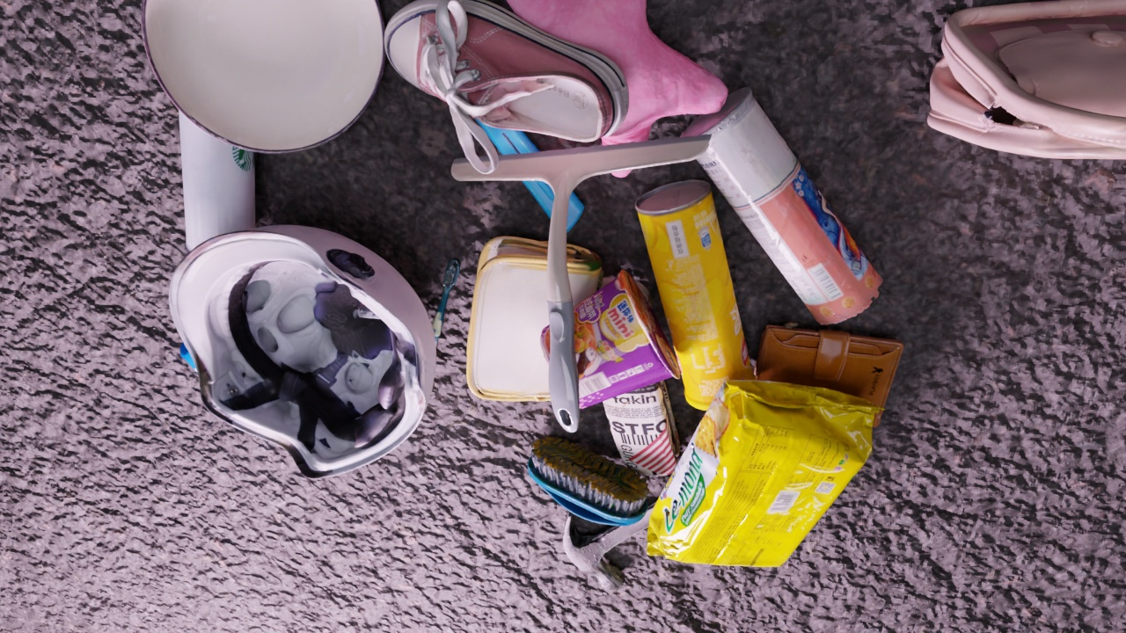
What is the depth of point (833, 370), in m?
0.78
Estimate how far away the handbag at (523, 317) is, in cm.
80.8
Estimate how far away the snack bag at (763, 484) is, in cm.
79.6
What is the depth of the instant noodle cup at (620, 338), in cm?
74.3
